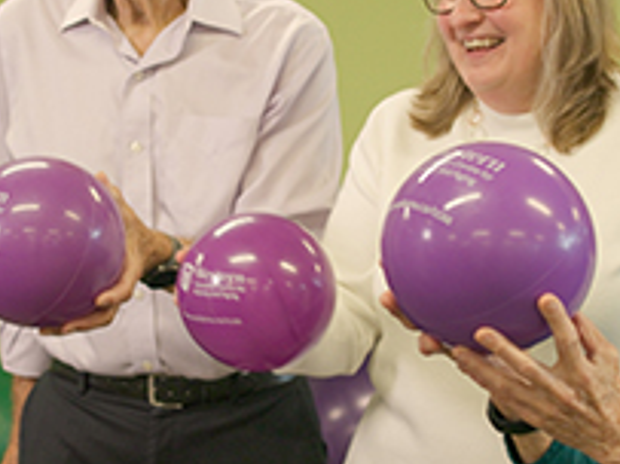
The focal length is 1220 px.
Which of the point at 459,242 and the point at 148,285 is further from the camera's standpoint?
the point at 148,285

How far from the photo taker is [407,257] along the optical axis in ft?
4.48

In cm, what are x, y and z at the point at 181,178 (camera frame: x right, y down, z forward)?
(-21, -9, 196)

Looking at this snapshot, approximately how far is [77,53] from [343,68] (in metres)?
2.01

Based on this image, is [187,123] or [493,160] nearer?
[493,160]

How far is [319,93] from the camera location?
2034 millimetres

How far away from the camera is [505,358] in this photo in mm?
1250

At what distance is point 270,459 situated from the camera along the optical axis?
1.94 meters

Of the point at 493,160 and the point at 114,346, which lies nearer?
the point at 493,160

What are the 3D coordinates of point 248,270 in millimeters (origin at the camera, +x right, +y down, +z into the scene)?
(-79, 48, 1550)

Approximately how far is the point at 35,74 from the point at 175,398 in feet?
1.93

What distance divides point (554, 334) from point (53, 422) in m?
0.97

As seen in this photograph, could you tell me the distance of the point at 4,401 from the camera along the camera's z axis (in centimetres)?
338

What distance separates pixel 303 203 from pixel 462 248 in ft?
2.28

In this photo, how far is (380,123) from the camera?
1.90m

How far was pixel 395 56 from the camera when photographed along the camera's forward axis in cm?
394

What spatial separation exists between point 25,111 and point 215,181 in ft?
1.16

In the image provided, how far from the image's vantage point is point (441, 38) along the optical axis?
6.11 ft

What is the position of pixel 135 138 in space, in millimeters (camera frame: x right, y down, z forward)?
(-284, -152, 1964)

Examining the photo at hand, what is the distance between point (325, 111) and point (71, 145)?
43 cm

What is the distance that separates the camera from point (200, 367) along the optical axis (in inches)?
75.0
